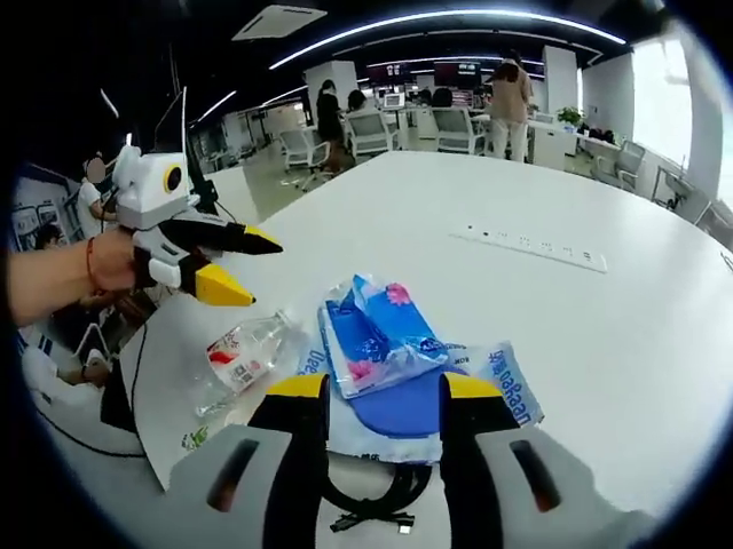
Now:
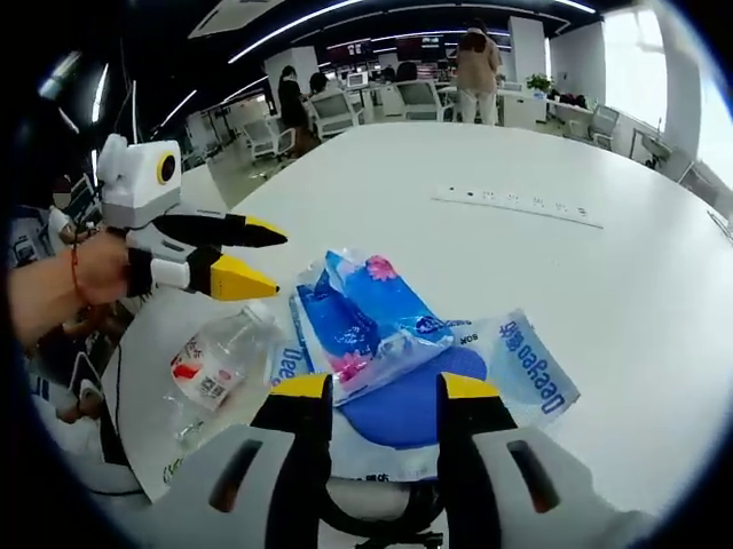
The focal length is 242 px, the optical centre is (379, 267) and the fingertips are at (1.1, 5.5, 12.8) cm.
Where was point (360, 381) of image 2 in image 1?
[368, 381]
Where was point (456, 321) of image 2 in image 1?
[454, 345]
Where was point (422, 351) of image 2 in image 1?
[421, 364]
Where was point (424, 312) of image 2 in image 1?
[428, 334]
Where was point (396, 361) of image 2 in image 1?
[400, 369]
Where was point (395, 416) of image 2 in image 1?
[396, 412]
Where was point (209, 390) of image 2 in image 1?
[239, 376]
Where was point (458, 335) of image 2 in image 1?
[453, 356]
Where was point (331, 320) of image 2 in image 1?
[352, 332]
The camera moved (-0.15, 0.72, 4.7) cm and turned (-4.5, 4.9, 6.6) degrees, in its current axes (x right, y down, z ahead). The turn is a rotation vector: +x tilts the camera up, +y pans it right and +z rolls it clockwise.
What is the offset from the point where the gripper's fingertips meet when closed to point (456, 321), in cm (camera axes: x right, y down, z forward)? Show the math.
Match in image 1: (454, 345)
Lens distortion: too large to triangulate
Depth by eye ≈ 19.7 cm
Right of the camera ≈ 6.6 cm
Down from the camera ≈ 4.7 cm
From the fingertips = (right, down, depth) − fingertips = (6.6, 4.7, 19.7) − (1.1, 5.5, 12.8) = (5.5, -0.8, 6.9) cm
Between the fingers? no
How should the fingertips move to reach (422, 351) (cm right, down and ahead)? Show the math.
Match in image 1: (421, 364)
Lens distortion: too large to triangulate
Depth by eye ≈ 15.0 cm
Right of the camera ≈ 2.8 cm
Down from the camera ≈ 5.6 cm
From the fingertips = (right, down, depth) − fingertips = (2.8, 5.6, 15.0) − (1.1, 5.5, 12.8) = (1.7, 0.1, 2.2) cm
Between the fingers? no
